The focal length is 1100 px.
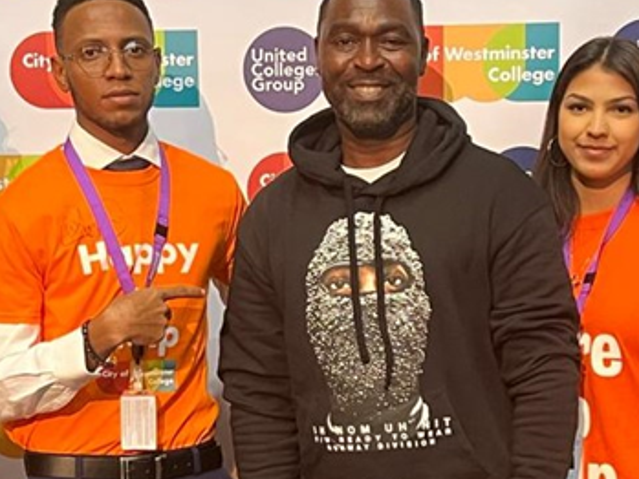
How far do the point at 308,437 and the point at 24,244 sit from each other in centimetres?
78

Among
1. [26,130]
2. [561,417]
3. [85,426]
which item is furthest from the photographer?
[26,130]

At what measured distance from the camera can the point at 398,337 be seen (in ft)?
6.62

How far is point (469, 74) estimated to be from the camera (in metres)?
3.19

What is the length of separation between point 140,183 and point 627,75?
106cm

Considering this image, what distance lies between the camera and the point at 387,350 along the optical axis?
2017 mm

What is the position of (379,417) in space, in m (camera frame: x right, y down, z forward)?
(0.11, 0.33, 2.00)

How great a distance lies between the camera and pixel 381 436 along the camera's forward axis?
2.00 meters

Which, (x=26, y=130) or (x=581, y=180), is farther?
(x=26, y=130)

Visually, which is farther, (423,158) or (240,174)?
(240,174)

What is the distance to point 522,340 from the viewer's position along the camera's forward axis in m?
2.02

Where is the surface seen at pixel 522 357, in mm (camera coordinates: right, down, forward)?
(370, 216, 2018)

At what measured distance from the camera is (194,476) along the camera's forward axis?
239 cm

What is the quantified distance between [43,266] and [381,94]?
2.79 feet

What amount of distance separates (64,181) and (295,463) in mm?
823

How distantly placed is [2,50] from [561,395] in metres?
1.96

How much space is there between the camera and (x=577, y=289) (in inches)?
88.0

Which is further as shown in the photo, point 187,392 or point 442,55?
point 442,55

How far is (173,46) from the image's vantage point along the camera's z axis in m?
3.17

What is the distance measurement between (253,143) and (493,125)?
696 mm

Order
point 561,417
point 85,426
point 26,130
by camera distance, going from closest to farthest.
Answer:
point 561,417 < point 85,426 < point 26,130

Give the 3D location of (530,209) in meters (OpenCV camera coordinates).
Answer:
(0.39, -0.06, 2.06)

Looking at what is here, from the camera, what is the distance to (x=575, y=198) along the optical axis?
237cm
